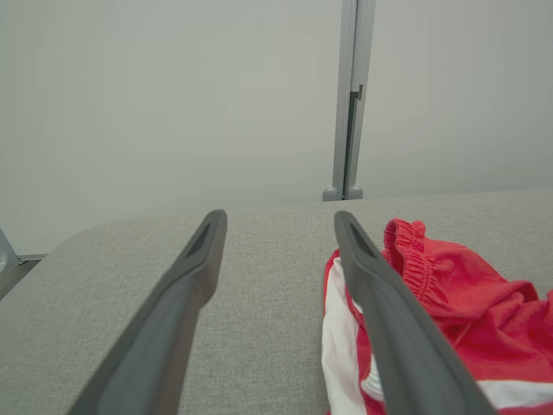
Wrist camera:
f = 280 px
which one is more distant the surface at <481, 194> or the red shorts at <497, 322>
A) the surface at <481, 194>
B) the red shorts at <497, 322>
A)
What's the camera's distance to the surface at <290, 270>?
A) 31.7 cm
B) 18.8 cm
A)
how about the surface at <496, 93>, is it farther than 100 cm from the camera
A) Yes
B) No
B)
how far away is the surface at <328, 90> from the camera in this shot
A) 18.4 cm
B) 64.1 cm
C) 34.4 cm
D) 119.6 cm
B)
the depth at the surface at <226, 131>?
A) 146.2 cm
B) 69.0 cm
B)
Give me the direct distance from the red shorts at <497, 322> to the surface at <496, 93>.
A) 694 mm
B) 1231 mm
A)
